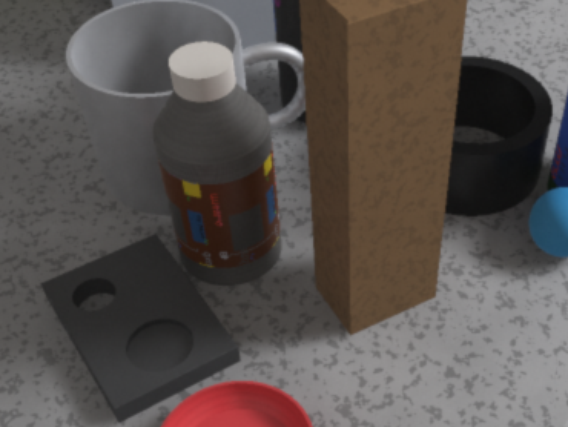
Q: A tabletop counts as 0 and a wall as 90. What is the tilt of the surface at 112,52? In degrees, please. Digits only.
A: 90
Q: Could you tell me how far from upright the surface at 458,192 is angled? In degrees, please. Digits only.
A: 0
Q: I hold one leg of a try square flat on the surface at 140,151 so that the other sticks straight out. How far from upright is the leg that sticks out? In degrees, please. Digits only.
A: 89
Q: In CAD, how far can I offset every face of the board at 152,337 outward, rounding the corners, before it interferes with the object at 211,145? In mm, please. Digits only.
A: 5
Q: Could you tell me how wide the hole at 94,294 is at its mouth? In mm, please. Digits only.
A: 23
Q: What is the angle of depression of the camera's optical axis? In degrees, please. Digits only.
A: 44
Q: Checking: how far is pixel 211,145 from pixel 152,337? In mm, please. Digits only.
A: 107
